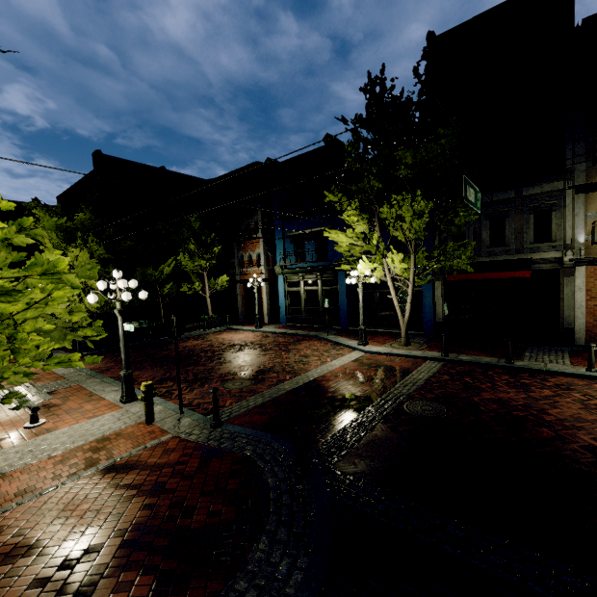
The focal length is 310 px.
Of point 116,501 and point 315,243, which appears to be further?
point 315,243

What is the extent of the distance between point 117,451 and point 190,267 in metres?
16.0

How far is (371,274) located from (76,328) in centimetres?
1215

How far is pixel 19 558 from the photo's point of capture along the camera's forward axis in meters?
3.80

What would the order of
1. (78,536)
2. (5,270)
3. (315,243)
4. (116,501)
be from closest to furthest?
(5,270) < (78,536) < (116,501) < (315,243)

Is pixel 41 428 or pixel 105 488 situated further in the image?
pixel 41 428

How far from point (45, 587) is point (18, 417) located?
6.62 metres

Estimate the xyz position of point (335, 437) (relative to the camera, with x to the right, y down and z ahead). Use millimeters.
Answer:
(769, 2877, 6353)

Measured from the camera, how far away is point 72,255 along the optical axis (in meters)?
14.9

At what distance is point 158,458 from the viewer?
5.77m

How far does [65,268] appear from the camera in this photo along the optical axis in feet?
6.99

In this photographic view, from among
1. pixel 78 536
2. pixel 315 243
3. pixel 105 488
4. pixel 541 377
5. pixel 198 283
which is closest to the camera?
pixel 78 536

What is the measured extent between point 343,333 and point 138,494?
13.5 metres

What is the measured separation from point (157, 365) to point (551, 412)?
13.3 metres

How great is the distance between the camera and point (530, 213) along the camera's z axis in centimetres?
1302

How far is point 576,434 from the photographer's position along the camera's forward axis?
5922 millimetres

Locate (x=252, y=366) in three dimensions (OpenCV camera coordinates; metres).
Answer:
(-1.79, 2.67, 12.13)

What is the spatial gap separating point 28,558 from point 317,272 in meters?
17.4

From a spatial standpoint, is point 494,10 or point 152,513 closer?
point 152,513

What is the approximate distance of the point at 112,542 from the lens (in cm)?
391

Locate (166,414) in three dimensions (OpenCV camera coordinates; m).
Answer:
(-3.29, 2.89, 7.70)

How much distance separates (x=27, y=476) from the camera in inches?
216

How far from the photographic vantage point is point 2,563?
147 inches
